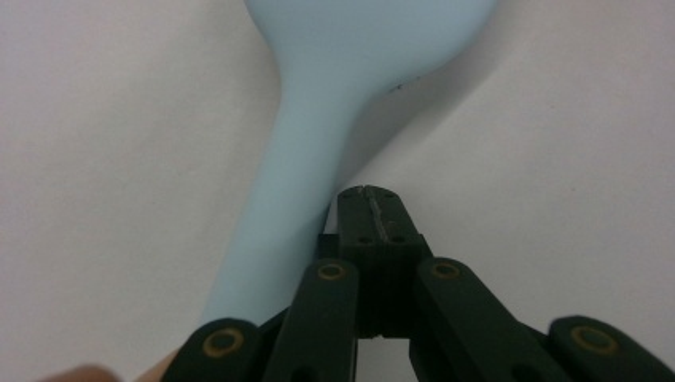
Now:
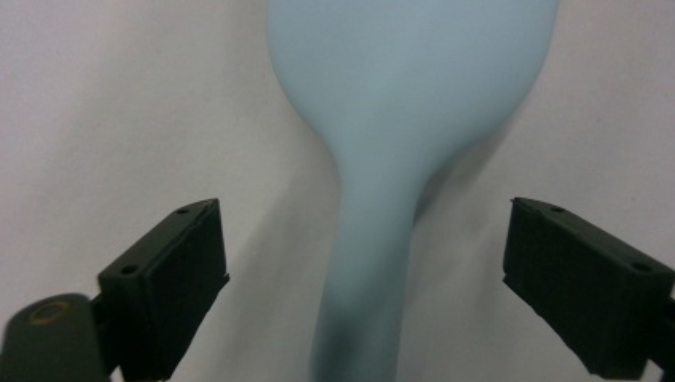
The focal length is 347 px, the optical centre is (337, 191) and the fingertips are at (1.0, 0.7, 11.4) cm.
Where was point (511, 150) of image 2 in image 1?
[467, 117]
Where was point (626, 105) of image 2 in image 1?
[580, 98]
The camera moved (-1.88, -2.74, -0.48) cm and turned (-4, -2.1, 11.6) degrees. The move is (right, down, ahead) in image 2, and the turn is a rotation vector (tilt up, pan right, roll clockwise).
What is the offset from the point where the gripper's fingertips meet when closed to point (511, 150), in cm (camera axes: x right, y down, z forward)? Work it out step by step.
Match in image 1: (467, 117)
Lens distortion: small
With the camera's turn undone = (467, 117) rotated by (4, 2.1, -11.6) degrees = (464, 63)
Shift in y = 63 - 150 = -87 px
Pixels from centre = 63 - 191 = -128 px
Depth = (focal length * move down - pixels from centre * move ahead) / shift = (347 * (-2.74) - (-128) * (-0.48)) / (-87) = (-950.78 - 61.44) / (-87) = -1012.22 / (-87) = 11.6 cm
Right of the camera = (x - centre x) * depth / focal length = (511 - 337) * 11.6 / 347 = 5.8 cm
Down from the camera = (y - centre y) * depth / focal length = (150 - 191) * 11.6 / 347 = -1.4 cm
From the fingertips = (right, down, depth) - fingertips = (5.8, -1.4, 11.6) - (1.0, 0.7, 11.4) = (4.8, -2.1, 0.2) cm
Is that point where the fingertips would close? no
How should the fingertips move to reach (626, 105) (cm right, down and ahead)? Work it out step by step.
Match in image 1: (580, 98)
Lens distortion: small
With the camera's turn undone = (580, 98) rotated by (4, 2.1, -11.6) degrees = (579, 17)
Shift in y = 17 - 105 = -88 px
Pixels from centre = 17 - 191 = -174 px
Depth = (focal length * move down - pixels from centre * move ahead) / shift = (347 * (-2.74) - (-174) * (-0.48)) / (-88) = (-950.78 - 83.52) / (-88) = -1034.3 / (-88) = 11.8 cm
Right of the camera ≈ 10.0 cm
Down from the camera ≈ -2.9 cm
From the fingertips = (right, down, depth) - fingertips = (10.0, -2.9, 11.8) - (1.0, 0.7, 11.4) = (9.0, -3.6, 0.4) cm
Is that point where the fingertips would close? no
